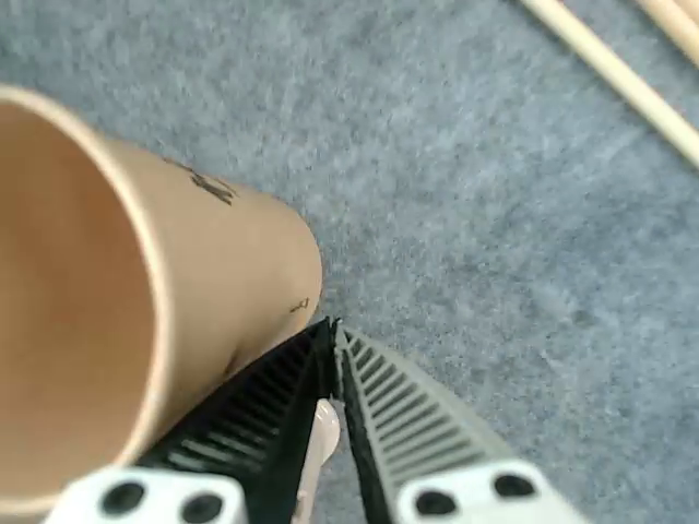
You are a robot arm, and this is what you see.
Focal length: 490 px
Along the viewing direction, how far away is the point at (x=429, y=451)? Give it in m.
0.086 m
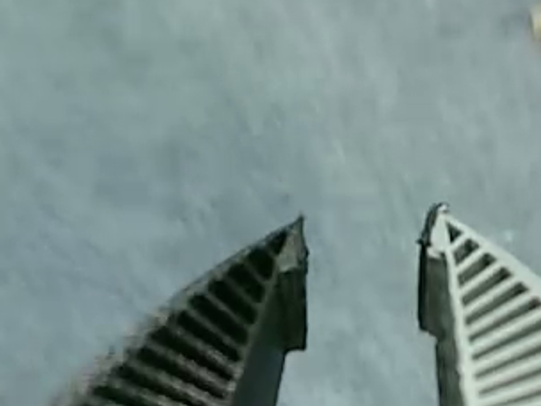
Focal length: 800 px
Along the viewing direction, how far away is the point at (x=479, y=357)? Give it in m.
0.097 m
